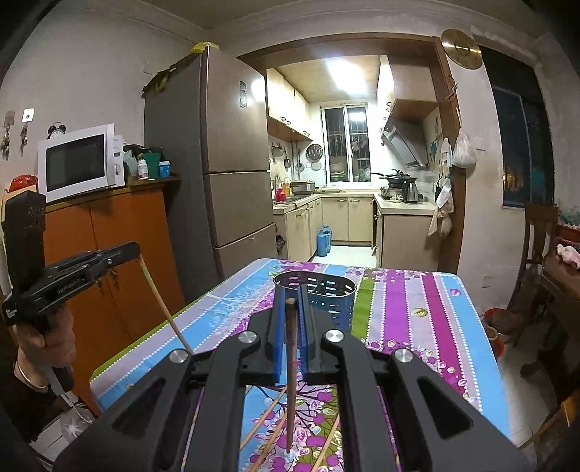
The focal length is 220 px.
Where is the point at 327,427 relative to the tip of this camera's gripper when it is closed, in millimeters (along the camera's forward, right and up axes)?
(102, 50, -232)

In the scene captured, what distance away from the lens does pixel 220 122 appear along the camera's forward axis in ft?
3.051

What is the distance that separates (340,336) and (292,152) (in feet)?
11.952

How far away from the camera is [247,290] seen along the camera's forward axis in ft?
2.170

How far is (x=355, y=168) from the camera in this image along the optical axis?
3.420 m

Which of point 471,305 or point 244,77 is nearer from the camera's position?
point 471,305

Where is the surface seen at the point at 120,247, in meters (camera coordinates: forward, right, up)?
(0.178, -0.174, -0.008)

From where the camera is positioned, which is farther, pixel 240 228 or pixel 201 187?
pixel 240 228

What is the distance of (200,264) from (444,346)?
3.590ft

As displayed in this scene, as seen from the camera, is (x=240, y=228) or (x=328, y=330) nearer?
(x=328, y=330)

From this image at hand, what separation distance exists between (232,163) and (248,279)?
2.050ft

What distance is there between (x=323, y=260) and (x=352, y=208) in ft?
2.853

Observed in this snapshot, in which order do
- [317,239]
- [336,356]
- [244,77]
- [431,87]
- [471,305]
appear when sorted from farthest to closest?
[317,239], [431,87], [244,77], [471,305], [336,356]

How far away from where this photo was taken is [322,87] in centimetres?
254.4

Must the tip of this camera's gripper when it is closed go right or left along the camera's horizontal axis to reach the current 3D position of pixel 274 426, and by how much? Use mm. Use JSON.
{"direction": "left", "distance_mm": 26}

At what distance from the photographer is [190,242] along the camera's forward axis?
1.075 meters

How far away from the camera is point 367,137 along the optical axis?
3.187 metres

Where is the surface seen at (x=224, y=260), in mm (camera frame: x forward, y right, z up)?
(1050, -329, -99)

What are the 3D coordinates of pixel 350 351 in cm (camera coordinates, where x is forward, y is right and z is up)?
(6.9, 2.1, -3.9)

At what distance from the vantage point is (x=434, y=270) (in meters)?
1.581

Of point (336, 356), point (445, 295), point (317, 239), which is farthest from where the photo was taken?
point (317, 239)

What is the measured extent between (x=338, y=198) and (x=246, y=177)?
2.170 meters

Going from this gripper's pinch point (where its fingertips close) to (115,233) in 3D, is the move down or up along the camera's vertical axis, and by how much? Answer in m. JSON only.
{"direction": "up", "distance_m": 0.065}

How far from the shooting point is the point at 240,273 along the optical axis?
0.781 metres

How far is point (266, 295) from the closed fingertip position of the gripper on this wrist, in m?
0.517

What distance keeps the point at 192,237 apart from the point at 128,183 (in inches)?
17.03

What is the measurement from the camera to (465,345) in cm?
31.7
